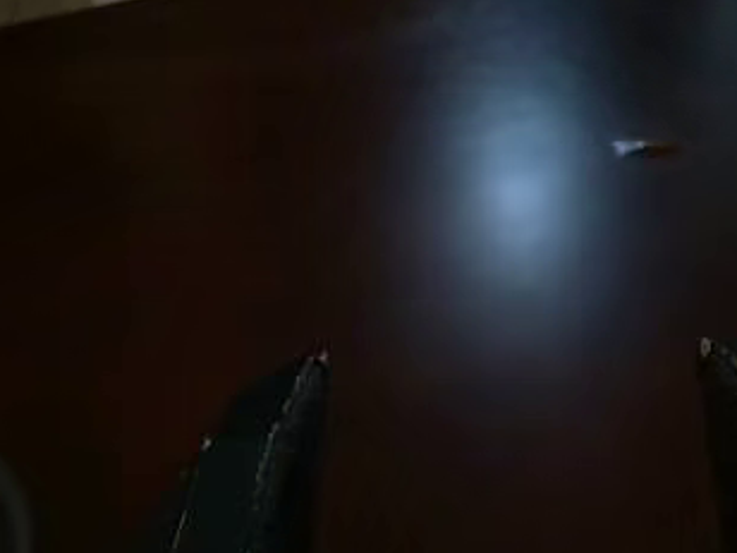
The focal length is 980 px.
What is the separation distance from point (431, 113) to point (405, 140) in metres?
0.023

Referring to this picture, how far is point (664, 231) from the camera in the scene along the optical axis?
37.4cm

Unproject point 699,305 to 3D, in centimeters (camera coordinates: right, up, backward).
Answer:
(11.7, -1.0, -34.1)

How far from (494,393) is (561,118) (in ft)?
0.568

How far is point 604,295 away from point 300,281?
111 mm

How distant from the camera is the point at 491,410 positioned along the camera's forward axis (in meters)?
0.309

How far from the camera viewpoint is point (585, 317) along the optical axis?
0.341 m

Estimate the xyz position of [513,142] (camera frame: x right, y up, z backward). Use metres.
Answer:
(0.063, 0.059, -0.427)

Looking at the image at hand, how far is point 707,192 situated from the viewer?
39.1 cm

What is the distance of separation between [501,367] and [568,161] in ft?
0.414

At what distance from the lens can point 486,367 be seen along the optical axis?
32.5cm

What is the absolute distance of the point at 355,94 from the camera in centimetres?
46.4

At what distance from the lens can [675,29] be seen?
49.6 cm

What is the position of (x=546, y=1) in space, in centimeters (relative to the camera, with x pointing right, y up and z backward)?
(9.7, 14.9, -52.5)

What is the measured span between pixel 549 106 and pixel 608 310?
13.9cm

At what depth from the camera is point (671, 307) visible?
341mm

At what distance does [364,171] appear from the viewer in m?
0.418
